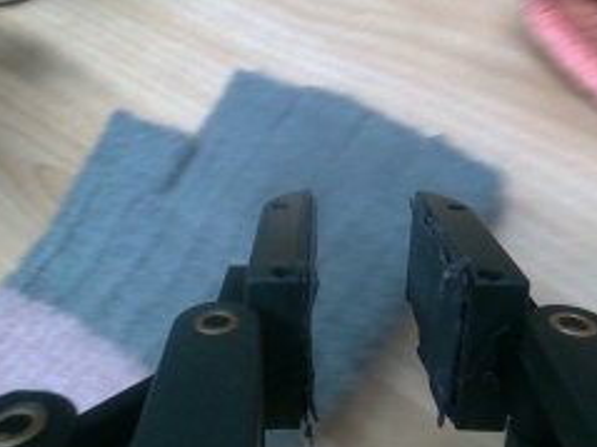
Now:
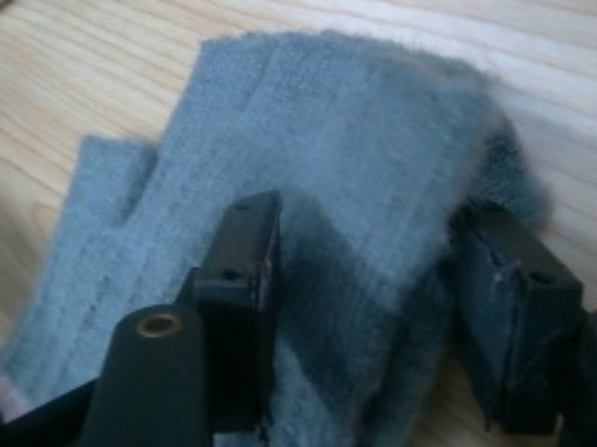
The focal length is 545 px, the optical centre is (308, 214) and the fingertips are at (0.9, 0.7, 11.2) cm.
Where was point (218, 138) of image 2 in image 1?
[255, 145]
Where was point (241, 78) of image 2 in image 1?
[272, 106]
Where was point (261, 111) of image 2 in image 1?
[291, 132]
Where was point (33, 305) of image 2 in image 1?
[53, 243]
